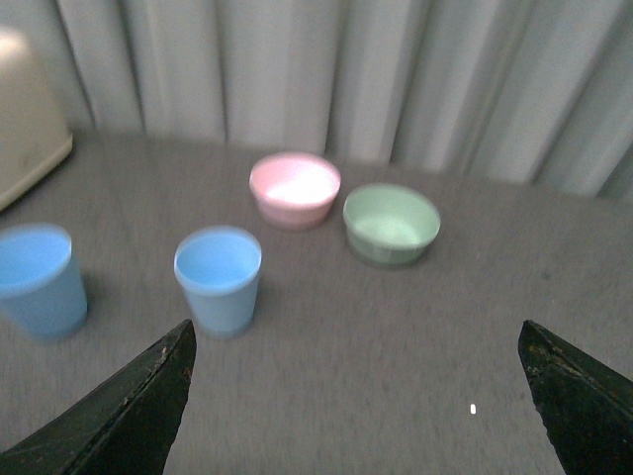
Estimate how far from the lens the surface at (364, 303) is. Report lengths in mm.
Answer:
Roughly 437 millimetres.
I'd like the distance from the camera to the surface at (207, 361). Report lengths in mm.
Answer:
Roughly 367 millimetres.
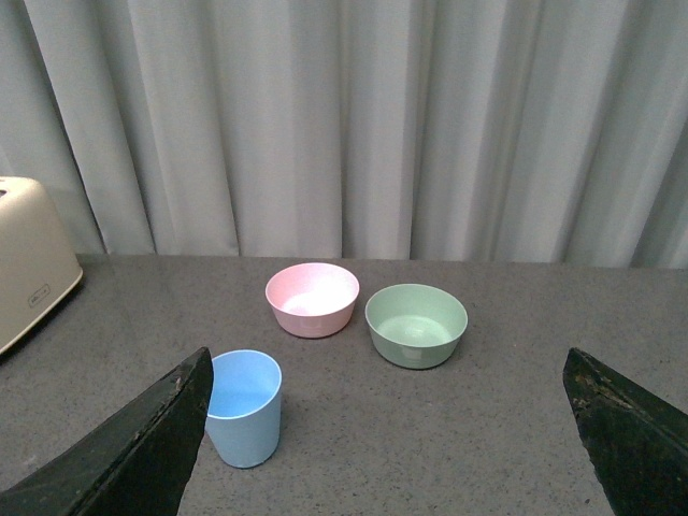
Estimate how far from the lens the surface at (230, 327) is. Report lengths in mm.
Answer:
Roughly 559 millimetres.
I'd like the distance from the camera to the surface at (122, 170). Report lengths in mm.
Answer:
Roughly 637 millimetres.
